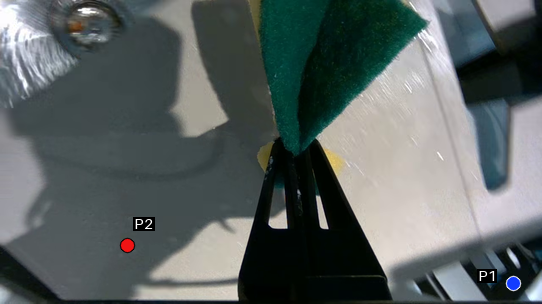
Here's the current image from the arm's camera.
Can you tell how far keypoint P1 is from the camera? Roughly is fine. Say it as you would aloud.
four hundred sixty-one millimetres
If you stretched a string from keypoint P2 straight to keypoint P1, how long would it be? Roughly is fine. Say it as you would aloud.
five hundred ninety-six millimetres
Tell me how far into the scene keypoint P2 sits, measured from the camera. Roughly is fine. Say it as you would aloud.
two hundred ninety millimetres
